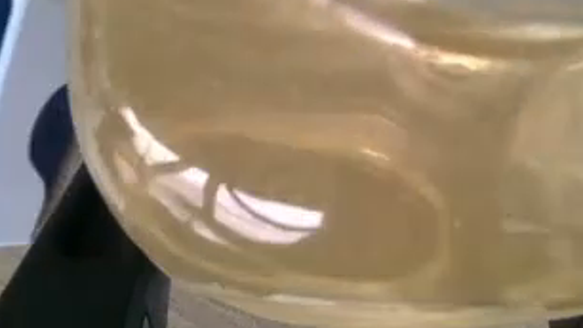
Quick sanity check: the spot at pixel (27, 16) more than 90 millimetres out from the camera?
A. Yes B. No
A. Yes
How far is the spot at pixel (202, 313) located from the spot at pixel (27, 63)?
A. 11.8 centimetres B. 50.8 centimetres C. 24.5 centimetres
A. 11.8 centimetres
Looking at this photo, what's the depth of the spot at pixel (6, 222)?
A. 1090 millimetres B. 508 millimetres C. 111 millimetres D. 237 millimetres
D. 237 millimetres
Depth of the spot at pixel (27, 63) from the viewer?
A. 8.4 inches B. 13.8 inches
A. 8.4 inches
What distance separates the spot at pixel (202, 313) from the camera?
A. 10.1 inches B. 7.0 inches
A. 10.1 inches
